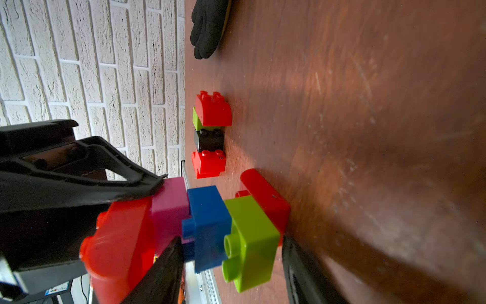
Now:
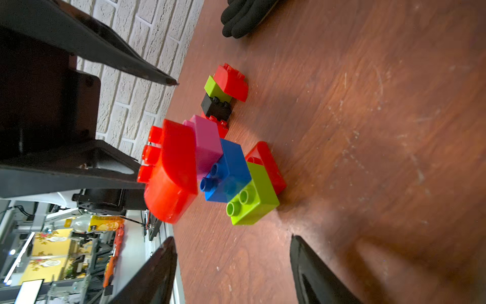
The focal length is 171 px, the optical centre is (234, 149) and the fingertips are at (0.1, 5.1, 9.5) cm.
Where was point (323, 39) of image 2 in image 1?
[281, 33]
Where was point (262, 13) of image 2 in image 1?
[219, 23]
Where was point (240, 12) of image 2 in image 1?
[202, 30]
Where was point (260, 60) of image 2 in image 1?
[233, 75]
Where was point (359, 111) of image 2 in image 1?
[346, 127]
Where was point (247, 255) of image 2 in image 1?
out of view
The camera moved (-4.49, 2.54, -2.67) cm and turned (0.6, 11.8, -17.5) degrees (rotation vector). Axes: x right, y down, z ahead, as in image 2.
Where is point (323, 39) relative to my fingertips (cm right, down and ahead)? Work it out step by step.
Same point in image 1: (281, 33)
Lens distortion: small
Without the rotation = (281, 33) rotated by (-0.6, -11.8, 17.5) degrees = (275, 55)
Parallax in x = 275 − 323 = -48 px
Pixels from centre = 275 − 234 = 41 px
Depth = (focal length × move right − pixels from centre × move ahead) / parallax = (171 × (-4.49) − 41 × (-2.67)) / (-48) = (-767.79 − (-109.47)) / (-48) = -658.32 / (-48) = 13.7 cm
Right of the camera ≈ 7.1 cm
Down from the camera ≈ -8.2 cm
Offset = (right, down, depth) − fingertips = (7.1, -8.2, 13.7) − (0.1, 5.1, 9.5) = (7.0, -13.3, 4.2) cm
Between the fingers? no
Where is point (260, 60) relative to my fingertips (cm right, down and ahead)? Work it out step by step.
Same point in image 1: (233, 75)
Lens distortion: small
Without the rotation = (233, 75) rotated by (-0.6, -11.8, 17.5) degrees = (220, 74)
Parallax in x = 220 − 260 = -40 px
Pixels from centre = 220 − 234 = -14 px
Depth = (focal length × move right − pixels from centre × move ahead) / parallax = (171 × (-4.49) − (-14) × (-2.67)) / (-40) = (-767.79 − 37.38) / (-40) = -805.17 / (-40) = 20.1 cm
Right of the camera ≈ 3.1 cm
Down from the camera ≈ -9.7 cm
Offset = (right, down, depth) − fingertips = (3.1, -9.7, 20.1) − (0.1, 5.1, 9.5) = (3.0, -14.8, 10.6) cm
Between the fingers? no
